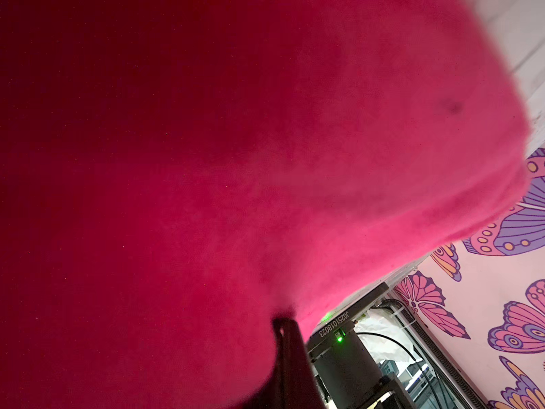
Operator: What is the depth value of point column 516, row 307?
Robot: 35.6 centimetres.
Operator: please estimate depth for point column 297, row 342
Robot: 7.8 centimetres.
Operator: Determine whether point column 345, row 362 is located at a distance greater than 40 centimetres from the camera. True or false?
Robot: False.
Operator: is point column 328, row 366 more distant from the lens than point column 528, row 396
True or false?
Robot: False.
